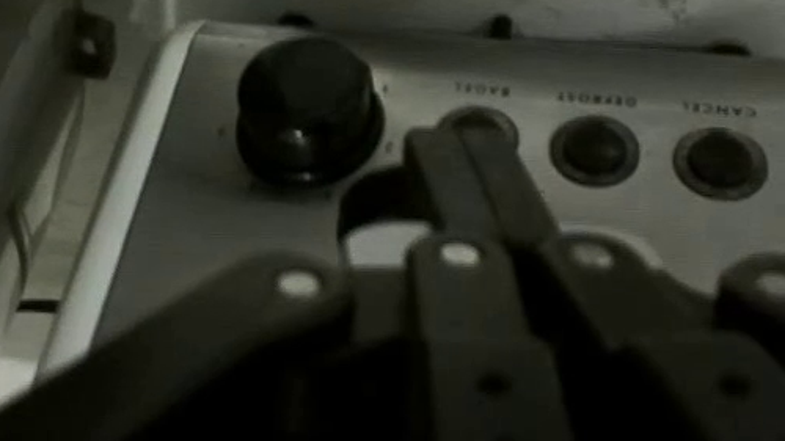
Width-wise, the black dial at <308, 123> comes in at 2.8 centimetres.
